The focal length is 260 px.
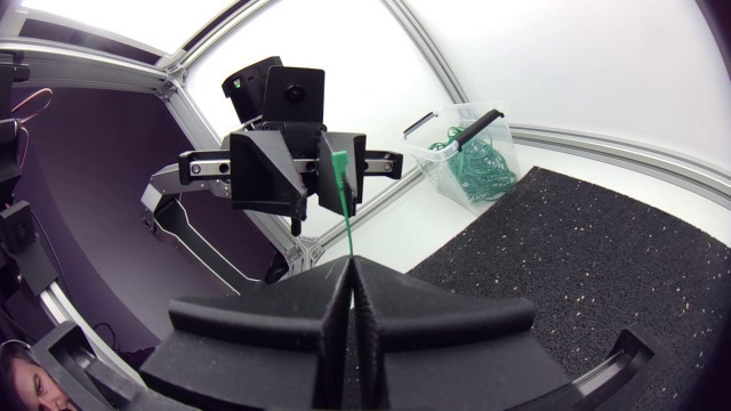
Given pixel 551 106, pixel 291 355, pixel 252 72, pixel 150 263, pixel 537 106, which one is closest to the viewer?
pixel 291 355

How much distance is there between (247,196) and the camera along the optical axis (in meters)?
0.151

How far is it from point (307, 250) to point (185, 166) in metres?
0.681

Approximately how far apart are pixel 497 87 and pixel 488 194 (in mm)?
338

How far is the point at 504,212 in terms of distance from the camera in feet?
1.406

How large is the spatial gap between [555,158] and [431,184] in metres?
0.373

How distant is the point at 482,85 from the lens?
2.121 feet

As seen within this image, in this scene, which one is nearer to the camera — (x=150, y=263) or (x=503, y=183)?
(x=503, y=183)

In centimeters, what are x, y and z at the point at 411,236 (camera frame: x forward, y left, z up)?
(59.1, -13.3, -10.4)

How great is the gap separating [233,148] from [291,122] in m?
0.061

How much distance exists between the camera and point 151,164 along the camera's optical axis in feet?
4.787

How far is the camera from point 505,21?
1.292ft

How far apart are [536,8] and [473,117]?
11.93 inches

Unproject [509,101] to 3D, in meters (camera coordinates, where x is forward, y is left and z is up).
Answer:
(0.579, -0.418, 0.247)

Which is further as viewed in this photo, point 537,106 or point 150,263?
point 150,263

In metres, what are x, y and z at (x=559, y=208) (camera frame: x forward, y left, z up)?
(0.334, -0.340, -0.026)

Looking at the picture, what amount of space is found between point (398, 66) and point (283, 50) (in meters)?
0.360

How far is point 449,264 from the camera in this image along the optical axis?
42.2 centimetres

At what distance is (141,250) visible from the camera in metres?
1.074

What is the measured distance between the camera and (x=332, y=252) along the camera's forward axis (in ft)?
2.580

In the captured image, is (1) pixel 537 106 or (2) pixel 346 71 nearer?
(1) pixel 537 106

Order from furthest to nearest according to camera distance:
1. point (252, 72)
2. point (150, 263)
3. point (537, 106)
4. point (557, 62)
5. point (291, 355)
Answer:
1. point (150, 263)
2. point (537, 106)
3. point (557, 62)
4. point (252, 72)
5. point (291, 355)

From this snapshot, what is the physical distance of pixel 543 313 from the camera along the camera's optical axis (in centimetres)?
23.1
